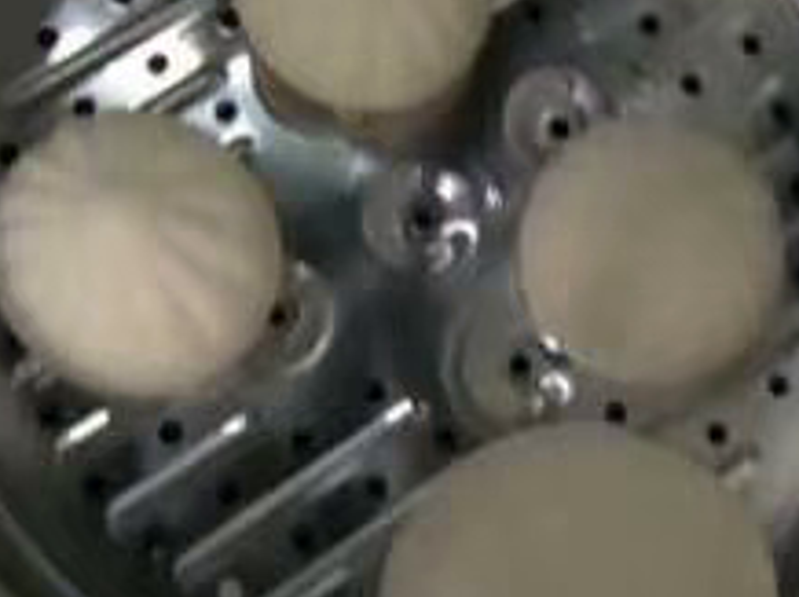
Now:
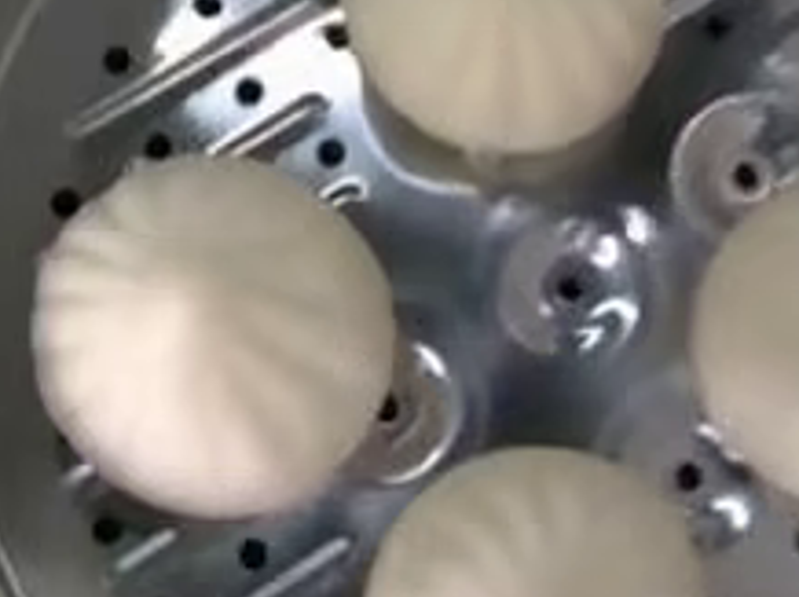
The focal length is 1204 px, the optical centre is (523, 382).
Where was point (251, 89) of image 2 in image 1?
[159, 61]
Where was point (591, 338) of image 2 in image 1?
[441, 255]
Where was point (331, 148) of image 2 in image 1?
[226, 108]
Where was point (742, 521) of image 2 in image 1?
[563, 396]
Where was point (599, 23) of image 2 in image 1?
[437, 8]
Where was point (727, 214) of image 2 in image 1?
[543, 155]
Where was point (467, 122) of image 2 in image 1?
[336, 87]
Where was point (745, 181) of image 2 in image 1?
[558, 130]
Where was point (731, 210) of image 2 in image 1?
[546, 152]
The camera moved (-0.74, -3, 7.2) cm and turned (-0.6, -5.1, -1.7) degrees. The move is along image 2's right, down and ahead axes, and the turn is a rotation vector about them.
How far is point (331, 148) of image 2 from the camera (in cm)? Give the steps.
Match in image 1: (226, 108)
Lens distortion: small
Without the rotation = (226, 108) rotated by (0.6, 5.1, 1.7) degrees = (345, 93)
Parallax in y = 93 - 148 = -55 px
Pixels from centre = 93 - 382 = -289 px
Depth = (focal length · move down - pixels from centre · move ahead) / parallax = (1204 · (-3) - (-289) · 7.2) / (-55) = (-3612 - (-2080.8)) / (-55) = -1531.2 / (-55) = 27.8 cm
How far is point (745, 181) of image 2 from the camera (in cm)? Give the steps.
Match in image 1: (558, 130)
Lens distortion: small
Without the rotation = (558, 130) rotated by (0.6, 5.1, 1.7) degrees = (674, 118)
Parallax in x = 674 - 745 = -71 px
Pixels from centre = 674 - 523 = 151 px
Depth = (focal length · move right - pixels from centre · move ahead) / parallax = (1204 · (-0.74) - 151 · 7.2) / (-71) = (-890.96 - 1087.2) / (-71) = -1978.16 / (-71) = 27.9 cm
